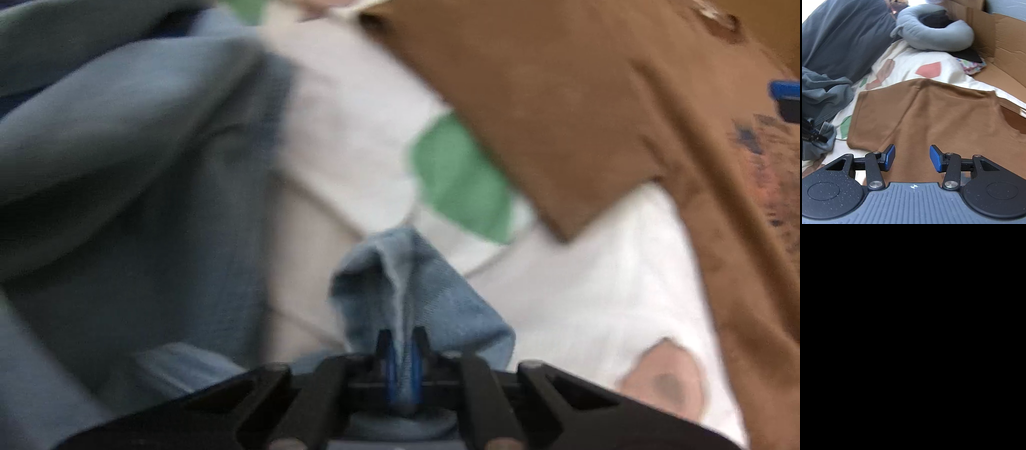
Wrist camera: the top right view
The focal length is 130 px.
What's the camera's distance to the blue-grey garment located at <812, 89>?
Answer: 32.1 cm.
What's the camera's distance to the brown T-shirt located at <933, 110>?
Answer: 29.6 cm.
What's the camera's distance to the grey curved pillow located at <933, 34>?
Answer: 34.5 cm.
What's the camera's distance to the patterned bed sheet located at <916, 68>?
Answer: 36.7 cm.
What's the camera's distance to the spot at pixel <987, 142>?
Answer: 21.9 cm.
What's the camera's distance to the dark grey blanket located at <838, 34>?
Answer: 35.9 cm.
